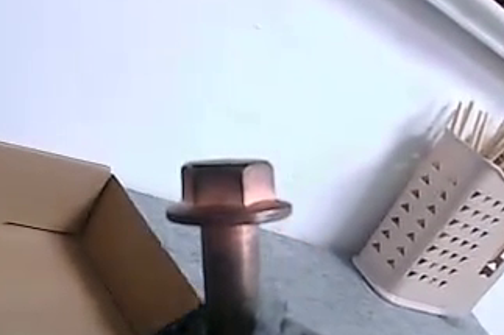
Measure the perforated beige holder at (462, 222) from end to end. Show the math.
Actual size ≈ 15.3 cm
Endpoints: (406, 305), (500, 171)
Size in pixels = √((500 - 406)² + (305 - 171)²) = 164 px
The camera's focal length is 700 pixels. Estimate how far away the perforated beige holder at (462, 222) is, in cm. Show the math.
Distance from the camera = focal length × actual size / size in pixels = 700 × 15.3 / 164 = 65.3 cm
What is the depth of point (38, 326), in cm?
34.6
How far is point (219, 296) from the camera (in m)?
0.117
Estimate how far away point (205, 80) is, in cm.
52.9
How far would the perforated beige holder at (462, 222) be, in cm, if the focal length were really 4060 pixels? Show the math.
Distance from the camera = focal length × actual size / size in pixels = 4060 × 15.3 / 164 = 378.8 cm
